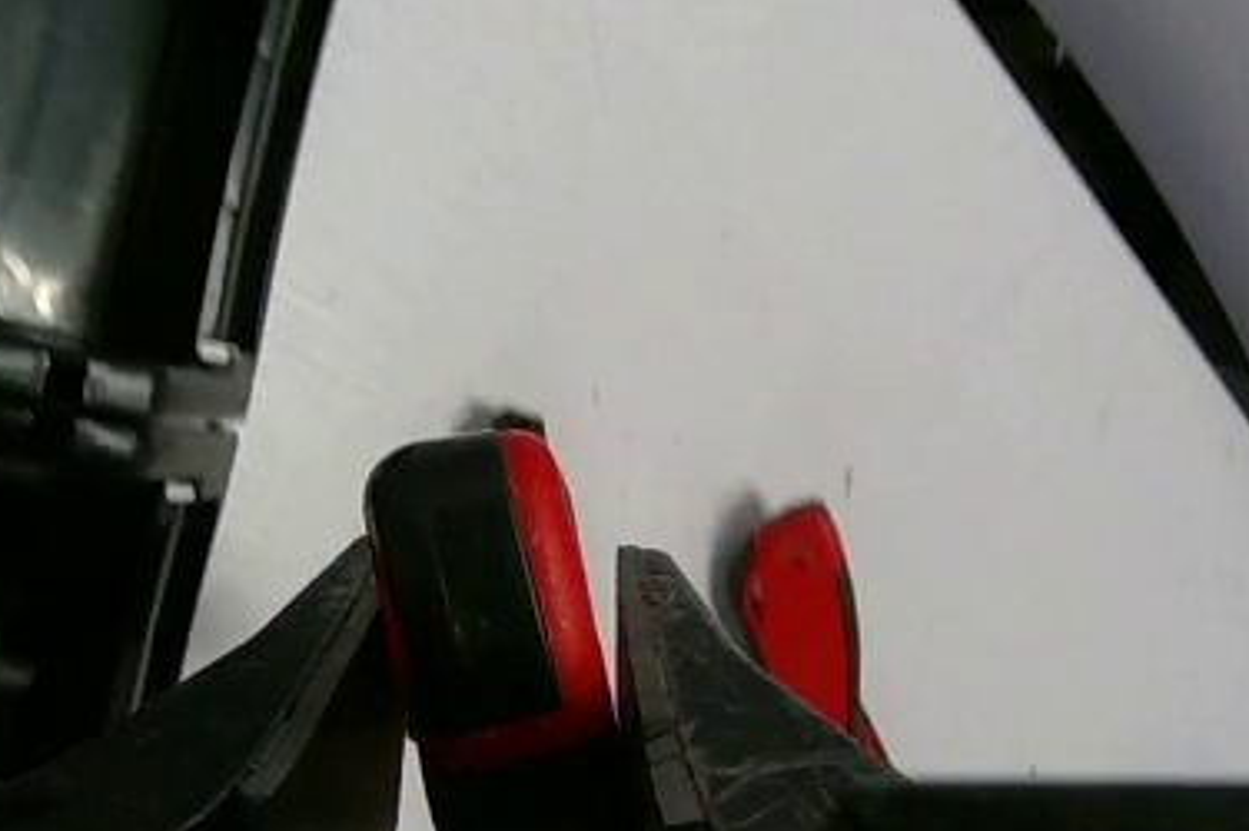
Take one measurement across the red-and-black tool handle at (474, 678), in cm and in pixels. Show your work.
Physical size ~ 1.9 cm
Edges: (404, 697), (600, 646)
Size in pixels = sqrt((600 - 404)**2 + (697 - 646)**2) = 203 px
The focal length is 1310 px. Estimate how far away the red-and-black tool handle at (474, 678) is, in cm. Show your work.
Distance = focal length * physical size / size in pixels = 1310 * 1.9 / 203 = 12.3 cm
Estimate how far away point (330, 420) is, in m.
0.336
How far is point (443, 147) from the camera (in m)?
0.346
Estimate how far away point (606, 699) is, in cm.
12.1
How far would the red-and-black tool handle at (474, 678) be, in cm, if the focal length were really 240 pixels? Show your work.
Distance = focal length * physical size / size in pixels = 240 * 1.9 / 203 = 2.2 cm
